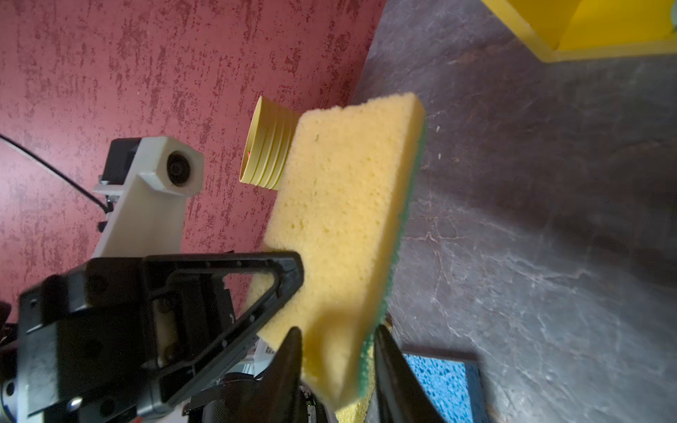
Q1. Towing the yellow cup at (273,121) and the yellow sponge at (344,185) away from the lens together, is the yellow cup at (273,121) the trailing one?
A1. No

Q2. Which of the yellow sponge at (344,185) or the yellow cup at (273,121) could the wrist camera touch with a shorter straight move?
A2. The yellow sponge

